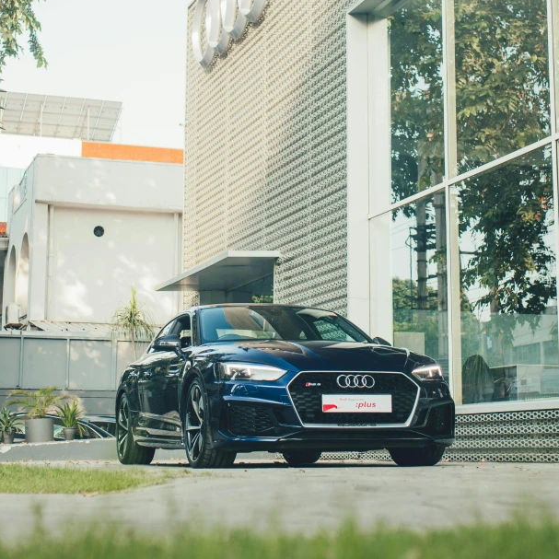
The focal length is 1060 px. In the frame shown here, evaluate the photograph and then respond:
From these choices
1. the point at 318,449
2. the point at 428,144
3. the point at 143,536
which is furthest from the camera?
the point at 428,144

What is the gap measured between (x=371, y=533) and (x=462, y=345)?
8.90 metres

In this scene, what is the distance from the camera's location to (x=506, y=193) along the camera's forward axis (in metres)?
10.9

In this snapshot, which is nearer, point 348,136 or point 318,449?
point 318,449

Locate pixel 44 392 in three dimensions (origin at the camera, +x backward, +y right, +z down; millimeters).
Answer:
(-20462, -4555, 2197)

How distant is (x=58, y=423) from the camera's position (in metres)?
20.4

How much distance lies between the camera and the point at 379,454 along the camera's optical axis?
41.9ft

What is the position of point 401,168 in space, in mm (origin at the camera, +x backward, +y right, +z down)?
(-13604, 1567, -1424)

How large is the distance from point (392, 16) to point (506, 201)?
464 centimetres

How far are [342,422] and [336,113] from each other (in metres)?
7.91

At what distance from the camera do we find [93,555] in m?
2.44

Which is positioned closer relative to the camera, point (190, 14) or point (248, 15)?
point (248, 15)

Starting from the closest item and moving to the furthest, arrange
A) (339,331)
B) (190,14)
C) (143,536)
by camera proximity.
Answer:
1. (143,536)
2. (339,331)
3. (190,14)

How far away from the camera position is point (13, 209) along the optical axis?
41206 mm

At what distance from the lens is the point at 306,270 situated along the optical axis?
15797 millimetres

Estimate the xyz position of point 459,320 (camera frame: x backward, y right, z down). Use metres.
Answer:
(-11.60, 1.97, 0.45)

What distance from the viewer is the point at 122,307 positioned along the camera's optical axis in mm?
35680

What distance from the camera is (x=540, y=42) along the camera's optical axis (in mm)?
10528

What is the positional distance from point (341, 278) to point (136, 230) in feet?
75.4

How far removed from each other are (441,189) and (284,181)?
4.95 meters

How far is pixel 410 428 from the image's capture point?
317 inches

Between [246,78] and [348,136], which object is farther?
[246,78]

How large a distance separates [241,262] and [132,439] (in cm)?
722
